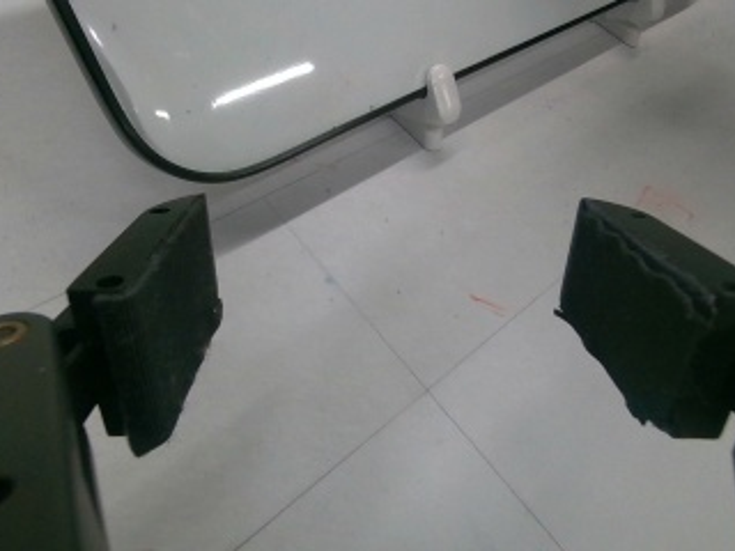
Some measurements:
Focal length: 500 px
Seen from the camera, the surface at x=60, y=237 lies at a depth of 16 centimeters.
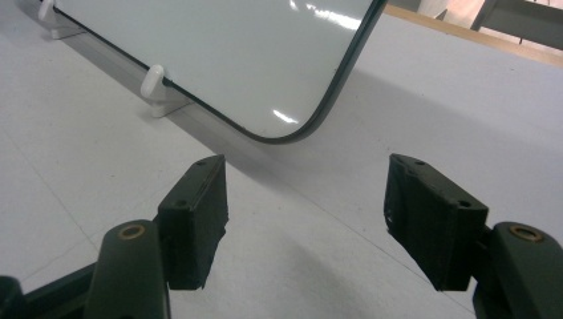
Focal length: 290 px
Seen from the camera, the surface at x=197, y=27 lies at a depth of 18 centimeters.
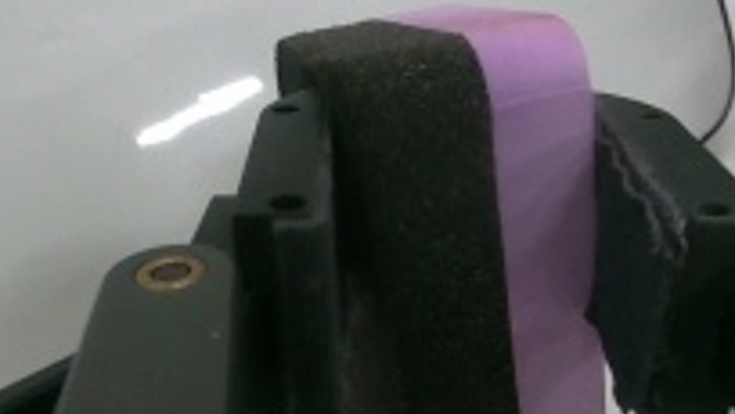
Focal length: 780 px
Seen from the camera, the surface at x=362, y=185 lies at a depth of 10 centimeters.
